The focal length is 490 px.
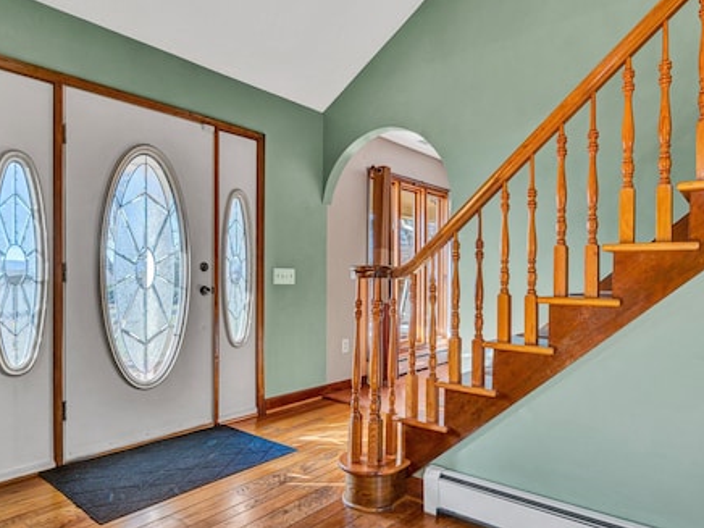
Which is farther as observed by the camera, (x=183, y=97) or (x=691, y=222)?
(x=183, y=97)

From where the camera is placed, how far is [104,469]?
2.72m

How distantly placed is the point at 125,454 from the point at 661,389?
9.19 feet

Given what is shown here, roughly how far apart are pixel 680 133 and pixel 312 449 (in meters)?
2.68

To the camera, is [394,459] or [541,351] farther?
[394,459]

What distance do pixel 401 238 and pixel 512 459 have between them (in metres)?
3.43

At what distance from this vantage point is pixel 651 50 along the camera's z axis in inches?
102

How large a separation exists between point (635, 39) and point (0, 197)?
114 inches

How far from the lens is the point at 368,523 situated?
2.12m

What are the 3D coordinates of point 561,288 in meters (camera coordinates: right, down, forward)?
(0.82, 0.10, 1.90)

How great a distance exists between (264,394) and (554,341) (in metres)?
2.43

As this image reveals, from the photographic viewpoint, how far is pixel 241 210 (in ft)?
11.8

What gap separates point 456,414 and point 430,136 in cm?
203

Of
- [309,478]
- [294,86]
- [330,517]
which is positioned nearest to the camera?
[330,517]

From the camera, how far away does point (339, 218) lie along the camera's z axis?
4429 mm

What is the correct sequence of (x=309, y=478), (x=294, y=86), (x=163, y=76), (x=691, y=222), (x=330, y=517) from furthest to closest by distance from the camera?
1. (x=294, y=86)
2. (x=163, y=76)
3. (x=309, y=478)
4. (x=330, y=517)
5. (x=691, y=222)

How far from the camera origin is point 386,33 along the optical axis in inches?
144

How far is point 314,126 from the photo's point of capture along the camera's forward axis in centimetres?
410

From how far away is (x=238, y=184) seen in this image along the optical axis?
11.7 ft

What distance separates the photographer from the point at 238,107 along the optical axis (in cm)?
357

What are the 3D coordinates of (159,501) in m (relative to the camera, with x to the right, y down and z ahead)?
(-0.92, 1.13, 2.36)

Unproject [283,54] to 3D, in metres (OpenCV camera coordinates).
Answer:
(-0.47, -1.44, 3.47)
